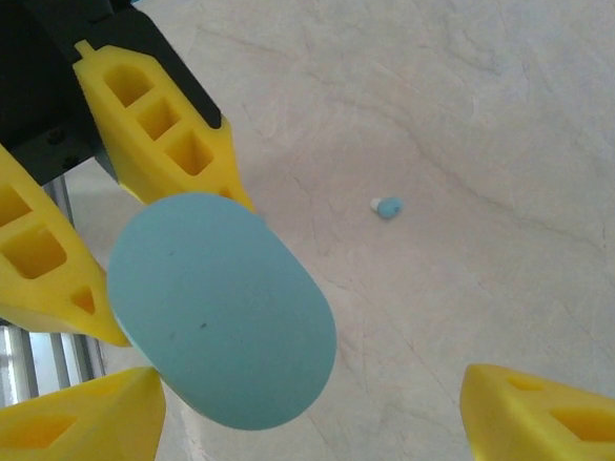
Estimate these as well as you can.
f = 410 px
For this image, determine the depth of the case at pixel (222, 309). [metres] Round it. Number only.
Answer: 0.09
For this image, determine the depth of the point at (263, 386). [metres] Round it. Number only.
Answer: 0.09
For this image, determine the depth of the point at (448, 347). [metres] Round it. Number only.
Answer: 0.34
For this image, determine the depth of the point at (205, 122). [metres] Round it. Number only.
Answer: 0.11
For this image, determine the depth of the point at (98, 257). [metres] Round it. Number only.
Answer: 0.41
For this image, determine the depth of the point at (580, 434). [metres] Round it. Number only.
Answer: 0.07
